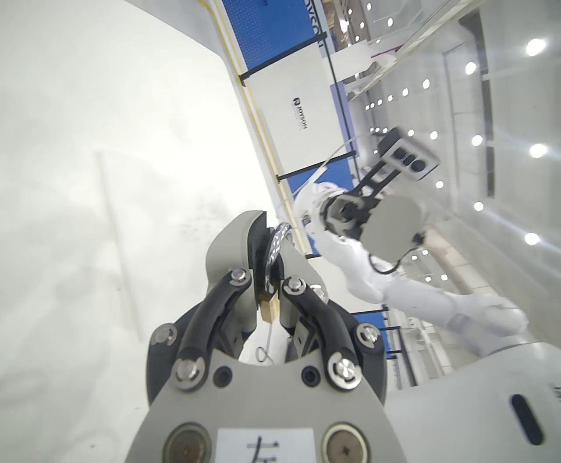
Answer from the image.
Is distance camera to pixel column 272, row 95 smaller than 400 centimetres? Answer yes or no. Yes.
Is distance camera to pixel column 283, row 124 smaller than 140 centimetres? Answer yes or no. No.
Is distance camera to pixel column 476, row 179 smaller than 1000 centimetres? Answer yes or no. Yes.
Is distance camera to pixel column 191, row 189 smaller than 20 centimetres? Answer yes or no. No.
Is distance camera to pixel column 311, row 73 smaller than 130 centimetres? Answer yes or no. No.
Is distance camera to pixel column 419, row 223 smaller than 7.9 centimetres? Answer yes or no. No.
